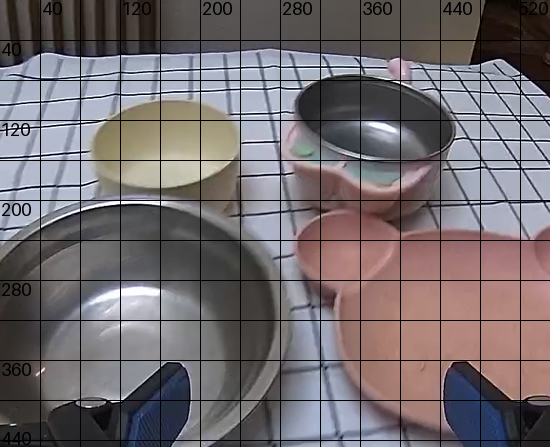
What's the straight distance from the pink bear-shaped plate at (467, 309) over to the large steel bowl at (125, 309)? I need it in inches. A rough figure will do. 9 inches
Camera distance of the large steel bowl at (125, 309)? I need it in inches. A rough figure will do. 14 inches
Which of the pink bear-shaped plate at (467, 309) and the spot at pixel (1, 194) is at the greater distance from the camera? The spot at pixel (1, 194)
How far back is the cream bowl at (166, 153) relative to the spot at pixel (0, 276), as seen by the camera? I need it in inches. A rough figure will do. 6 inches
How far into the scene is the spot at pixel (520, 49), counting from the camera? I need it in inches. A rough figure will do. 97 inches
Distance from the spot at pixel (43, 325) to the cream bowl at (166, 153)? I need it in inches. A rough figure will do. 7 inches
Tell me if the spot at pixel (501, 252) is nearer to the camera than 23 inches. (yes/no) Yes
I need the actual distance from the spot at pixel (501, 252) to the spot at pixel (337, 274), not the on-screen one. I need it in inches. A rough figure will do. 5 inches
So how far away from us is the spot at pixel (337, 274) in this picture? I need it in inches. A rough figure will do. 15 inches
